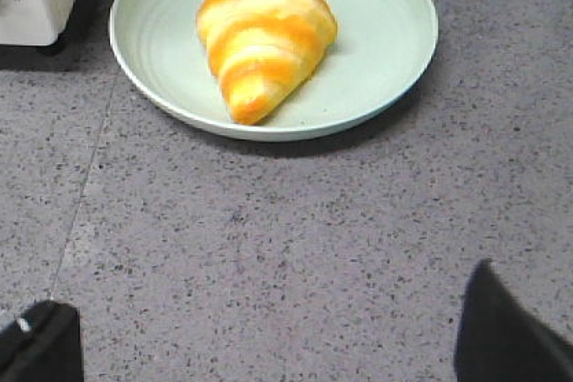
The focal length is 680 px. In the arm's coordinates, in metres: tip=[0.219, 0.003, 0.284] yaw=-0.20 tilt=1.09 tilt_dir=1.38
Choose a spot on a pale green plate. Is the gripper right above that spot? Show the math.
Pale green plate: at (380, 54)
Going straight down, the gripper lands: below the picture
Offset right in the picture ≈ 0.070 m
Offset up in the picture ≈ 0.273 m
Picture right, in the arm's axes = (cos(yaw), sin(yaw)) = (cos(-0.20), sin(-0.20)) = (0.980, -0.199)
Picture up, in the arm's axes = (-sin(yaw), cos(yaw)) = (0.199, 0.980)
Move = offset right × picture right + offset up × picture up = 0.070 × (0.980, -0.199) + 0.273 × (0.199, 0.980) = (0.123, 0.254) m
Target = tip + move = (0.219, 0.003) + (0.123, 0.254) = (0.342, 0.257) m
Length of the move = √(0.123² + 0.254²) = 0.282 m
Lined up (within 0.02 m)? 0.282 ≥ 0.02, so no
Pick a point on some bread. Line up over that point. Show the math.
Bread: at (266, 26)
Going straight down, the gripper lands: below the picture
Offset right in the picture ≈ 0.000 m
Offset up in the picture ≈ 0.253 m
Picture right, in the arm's axes = (cos(yaw), sin(yaw)) = (cos(-0.20), sin(-0.20)) = (0.980, -0.199)
Picture up, in the arm's axes = (-sin(yaw), cos(yaw)) = (0.199, 0.980)
Move = offset right × picture right + offset up × picture up = 0.000 × (0.980, -0.199) + 0.253 × (0.199, 0.980) = (0.050, 0.248) m
Target = tip + move = (0.219, 0.003) + (0.050, 0.248) = (0.269, 0.251) m
Length of the move = √(0.050² + 0.248²) = 0.253 m
Already lined up (within 0.02 m)? 0.253 ≥ 0.02, so no
